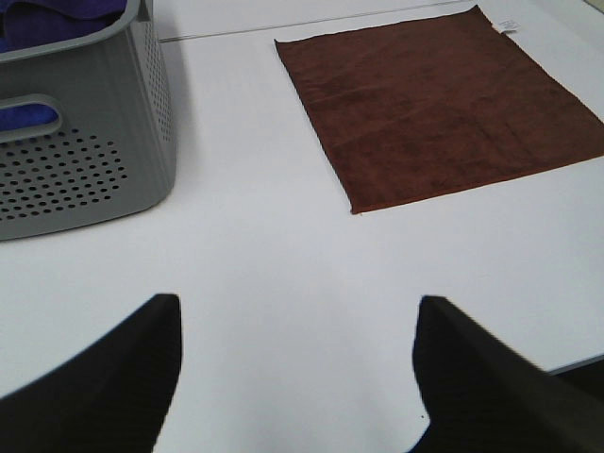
<question>Is the spot at pixel x=326, y=50 nearer the camera than the spot at pixel x=281, y=129 is? (Y/N)</question>
<answer>N.</answer>
<question>How far is the spot at pixel x=229, y=380 beyond the spot at pixel x=444, y=402 as seen from the camera?</question>
<answer>About 10.2 inches.</answer>
<question>Can you measure the spot at pixel x=444, y=402 to the spot at pixel x=184, y=309?</question>
<answer>About 12.9 inches.</answer>
<question>what is distance of the spot at pixel x=288, y=216 to the camera</question>
<answer>About 18.4 inches.</answer>
<question>Tell me the distance from the viewpoint to the spot at pixel x=576, y=337.</question>
<answer>About 15.1 inches.</answer>
<question>Can you measure the spot at pixel x=281, y=129 to the spot at pixel x=576, y=337?</question>
<answer>About 14.1 inches.</answer>
